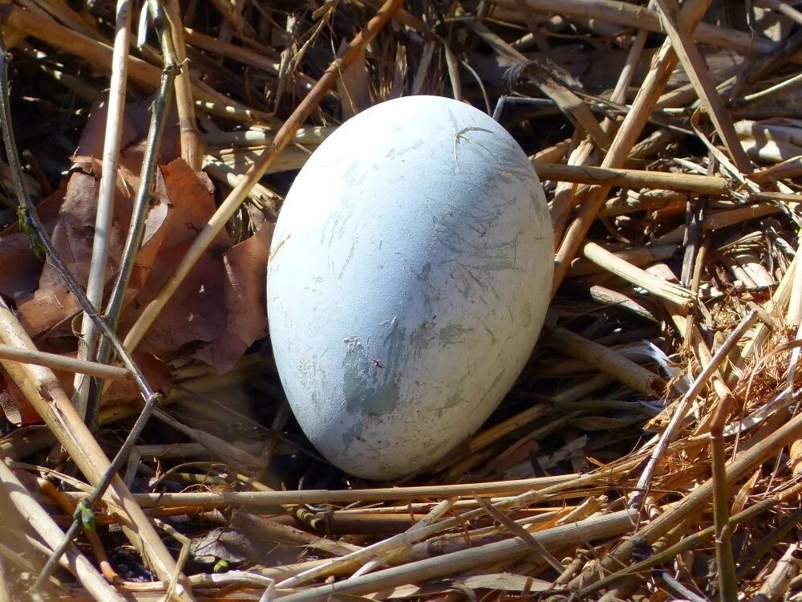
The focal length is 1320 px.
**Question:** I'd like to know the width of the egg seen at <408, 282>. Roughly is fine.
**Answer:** Looks like 8 cm.

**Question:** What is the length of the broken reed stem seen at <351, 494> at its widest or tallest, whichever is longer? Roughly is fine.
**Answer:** 14 cm.

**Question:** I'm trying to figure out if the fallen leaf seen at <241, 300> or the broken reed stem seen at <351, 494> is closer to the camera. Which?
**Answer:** Going with the broken reed stem.

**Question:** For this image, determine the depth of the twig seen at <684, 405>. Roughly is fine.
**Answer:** Depth: 36 cm.

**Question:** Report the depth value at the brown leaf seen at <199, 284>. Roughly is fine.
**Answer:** That's 41 cm.

